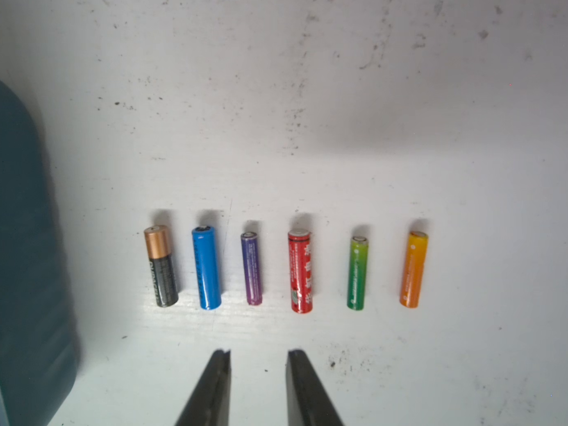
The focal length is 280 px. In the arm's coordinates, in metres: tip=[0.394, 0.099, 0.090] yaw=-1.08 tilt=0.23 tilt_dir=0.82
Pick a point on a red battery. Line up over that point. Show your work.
Red battery: pixel (298, 236)
Going straight down, the gripper lands at: (262, 263)
Error right in the image ≈ 0.021 m
Error up in the image ≈ 0.020 m
Image right, in the arm's axes = (cos(yaw), sin(yaw)) = (cos(-1.08), sin(-1.08)) = (0.471, -0.882)
Image up, in the arm's axes = (-sin(yaw), cos(yaw)) = (0.882, 0.471)
Move = error right * image right + error up * image up = 0.021 * (0.471, -0.882) + 0.020 * (0.882, 0.471) = (0.028, -0.009) m
New position = tip + move = (0.394, 0.099) + (0.028, -0.009) = (0.422, 0.090) m
Length of the move = sqrt(0.028^2 + (-0.009)^2) = 0.029 m
Lined up before the move (within 0.02 m)? 0.029 >= 0.02, so no
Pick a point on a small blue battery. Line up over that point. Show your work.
Small blue battery: pixel (203, 234)
Going straight down, the gripper lands at: (262, 263)
Error right in the image ≈ -0.035 m
Error up in the image ≈ 0.019 m
Image right, in the arm's axes = (cos(yaw), sin(yaw)) = (cos(-1.08), sin(-1.08)) = (0.471, -0.882)
Image up, in the arm's axes = (-sin(yaw), cos(yaw)) = (0.882, 0.471)
Move = error right * image right + error up * image up = -0.035 * (0.471, -0.882) + 0.019 * (0.882, 0.471) = (0.000, 0.040) m
New position = tip + move = (0.394, 0.099) + (0.000, 0.040) = (0.394, 0.139) m
Length of the move = sqrt(0.000^2 + 0.040^2) = 0.040 m
Lined up before the move (within 0.02 m)? 0.040 >= 0.02, so no
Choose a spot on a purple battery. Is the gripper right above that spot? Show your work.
Purple battery: pixel (249, 243)
Going straight down, the gripper lands at: (262, 263)
Error right in the image ≈ -0.008 m
Error up in the image ≈ 0.013 m
Image right, in the arm's axes = (cos(yaw), sin(yaw)) = (cos(-1.08), sin(-1.08)) = (0.471, -0.882)
Image up, in the arm's axes = (-sin(yaw), cos(yaw)) = (0.882, 0.471)
Move = error right * image right + error up * image up = -0.008 * (0.471, -0.882) + 0.013 * (0.882, 0.471) = (0.008, 0.013) m
New position = tip + move = (0.394, 0.099) + (0.008, 0.013) = (0.402, 0.112) m
Length of the move = sqrt(0.008^2 + 0.013^2) = 0.015 m
Lined up (within 0.02 m)? 0.015 < 0.02, so yes
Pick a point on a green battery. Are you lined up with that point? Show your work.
Green battery: pixel (359, 245)
Going straight down, the gripper lands at: (262, 263)
Error right in the image ≈ 0.056 m
Error up in the image ≈ 0.014 m
Image right, in the arm's axes = (cos(yaw), sin(yaw)) = (cos(-1.08), sin(-1.08)) = (0.471, -0.882)
Image up, in the arm's axes = (-sin(yaw), cos(yaw)) = (0.882, 0.471)
Move = error right * image right + error up * image up = 0.056 * (0.471, -0.882) + 0.014 * (0.882, 0.471) = (0.039, -0.043) m
New position = tip + move = (0.394, 0.099) + (0.039, -0.043) = (0.433, 0.056) m
Length of the move = sqrt(0.039^2 + (-0.043)^2) = 0.058 m
Lined up (within 0.02 m)? 0.058 >= 0.02, so no
